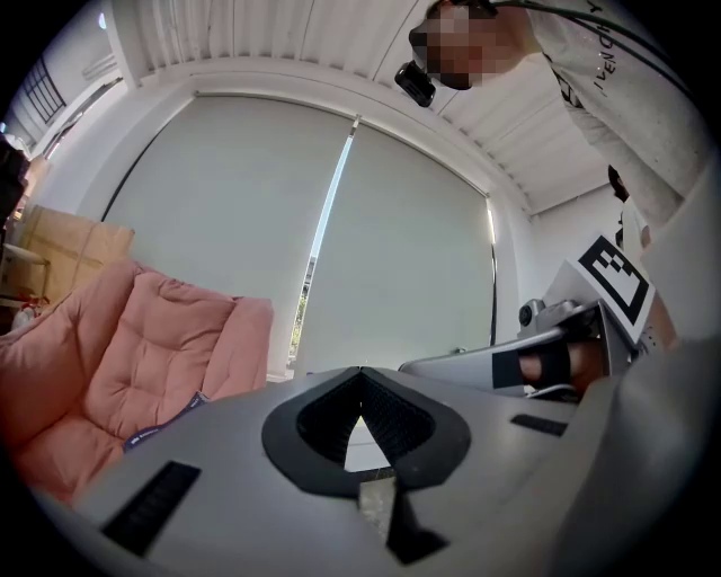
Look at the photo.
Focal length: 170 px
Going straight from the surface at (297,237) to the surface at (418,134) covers 149 centimetres.
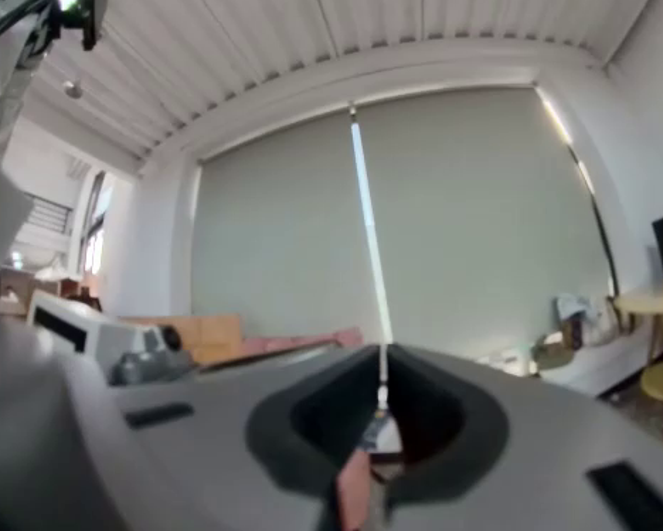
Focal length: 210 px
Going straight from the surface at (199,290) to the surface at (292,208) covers 114 centimetres.
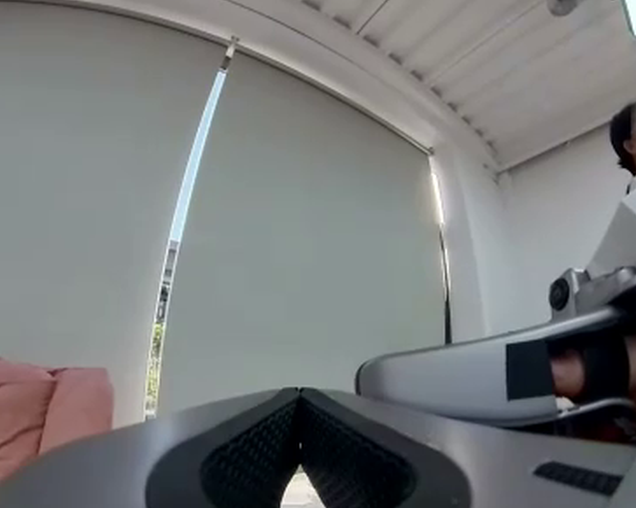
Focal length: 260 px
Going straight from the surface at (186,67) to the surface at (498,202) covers 263 centimetres.
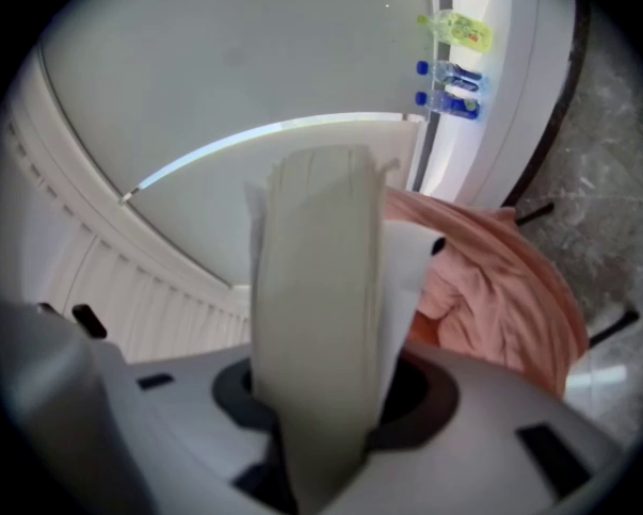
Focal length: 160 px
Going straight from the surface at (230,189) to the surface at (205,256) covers 105 centimetres.
